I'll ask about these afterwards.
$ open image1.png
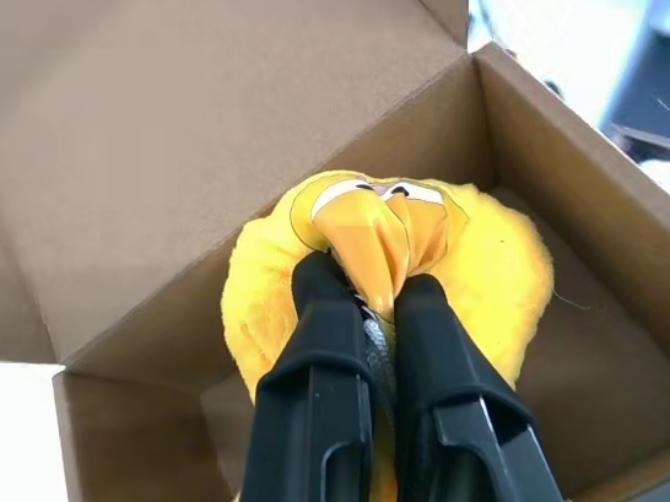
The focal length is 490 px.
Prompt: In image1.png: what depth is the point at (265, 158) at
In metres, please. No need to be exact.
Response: 0.16 m.

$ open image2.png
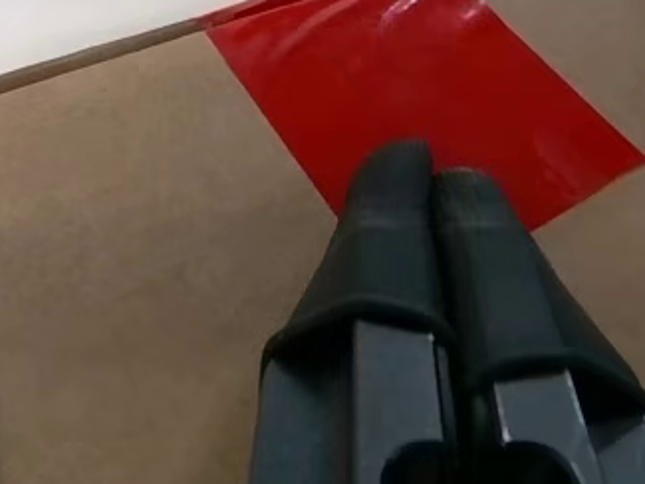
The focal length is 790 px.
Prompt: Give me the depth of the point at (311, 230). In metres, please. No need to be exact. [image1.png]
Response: 0.11 m, roughly.

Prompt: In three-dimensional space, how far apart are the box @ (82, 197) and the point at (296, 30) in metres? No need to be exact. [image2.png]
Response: They're about 0.05 m apart.

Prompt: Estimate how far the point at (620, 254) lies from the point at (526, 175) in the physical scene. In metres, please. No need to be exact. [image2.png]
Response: Approximately 0.02 m.

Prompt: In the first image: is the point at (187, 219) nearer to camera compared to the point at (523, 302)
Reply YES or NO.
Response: NO

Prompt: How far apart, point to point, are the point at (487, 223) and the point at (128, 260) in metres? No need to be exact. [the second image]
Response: Approximately 0.05 m.

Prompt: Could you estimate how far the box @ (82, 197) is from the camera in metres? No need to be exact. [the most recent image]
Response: Its depth is about 0.11 m.

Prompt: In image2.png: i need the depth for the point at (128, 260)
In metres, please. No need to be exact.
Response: 0.11 m.

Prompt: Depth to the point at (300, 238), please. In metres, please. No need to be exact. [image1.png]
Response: The camera is 0.11 m from the point at (300, 238).

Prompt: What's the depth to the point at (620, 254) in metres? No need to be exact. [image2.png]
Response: 0.11 m.

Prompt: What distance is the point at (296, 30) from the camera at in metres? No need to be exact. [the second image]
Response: The depth is 0.13 m.

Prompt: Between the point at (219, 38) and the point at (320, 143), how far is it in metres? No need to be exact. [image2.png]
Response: Just about 0.03 m.

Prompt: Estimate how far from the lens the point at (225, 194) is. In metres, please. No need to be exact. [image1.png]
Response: Estimated at 0.17 m.

